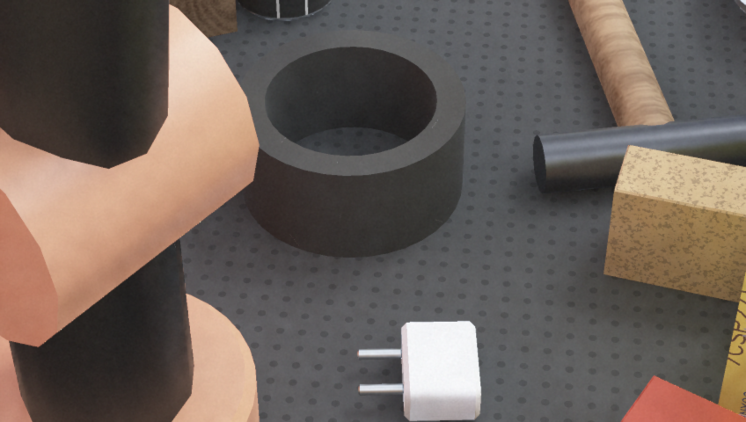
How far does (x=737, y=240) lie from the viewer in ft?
2.268

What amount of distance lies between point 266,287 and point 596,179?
0.512 ft

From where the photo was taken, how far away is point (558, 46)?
846 millimetres

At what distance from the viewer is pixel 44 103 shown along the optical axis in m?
0.498

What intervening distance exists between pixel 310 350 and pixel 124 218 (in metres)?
0.183

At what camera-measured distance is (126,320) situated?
0.574 meters

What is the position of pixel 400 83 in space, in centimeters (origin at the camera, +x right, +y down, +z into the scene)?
(1.3, -5.8, 77.3)

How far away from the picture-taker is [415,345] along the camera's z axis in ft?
2.207

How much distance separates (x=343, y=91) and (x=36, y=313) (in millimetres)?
283

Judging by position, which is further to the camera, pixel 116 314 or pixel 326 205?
pixel 326 205

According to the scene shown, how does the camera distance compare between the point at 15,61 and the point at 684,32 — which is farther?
the point at 684,32

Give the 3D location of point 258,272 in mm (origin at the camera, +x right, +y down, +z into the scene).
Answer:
(-50, 27, 729)

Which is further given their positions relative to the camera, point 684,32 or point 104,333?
point 684,32

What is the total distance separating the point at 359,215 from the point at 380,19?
176mm

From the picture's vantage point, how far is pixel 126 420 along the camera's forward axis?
60.7cm

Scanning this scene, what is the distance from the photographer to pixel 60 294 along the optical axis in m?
0.517

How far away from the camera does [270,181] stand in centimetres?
72.3
